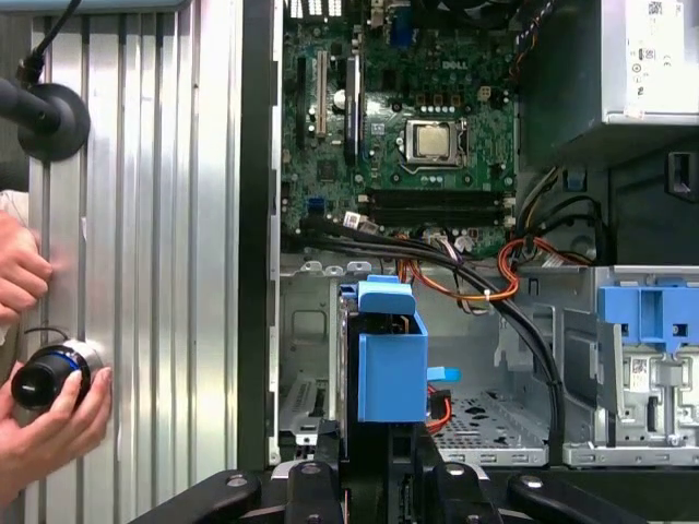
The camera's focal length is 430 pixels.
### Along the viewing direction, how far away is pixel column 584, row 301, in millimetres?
Roughly 319 mm.

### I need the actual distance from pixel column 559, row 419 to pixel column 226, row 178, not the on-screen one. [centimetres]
Best guess: 38.6 cm.

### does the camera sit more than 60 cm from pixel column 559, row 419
no

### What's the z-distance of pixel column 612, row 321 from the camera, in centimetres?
About 29.3 cm.

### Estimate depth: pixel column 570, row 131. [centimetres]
The camera is 35.5 cm from pixel column 570, row 131.

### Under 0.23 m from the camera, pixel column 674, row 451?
no

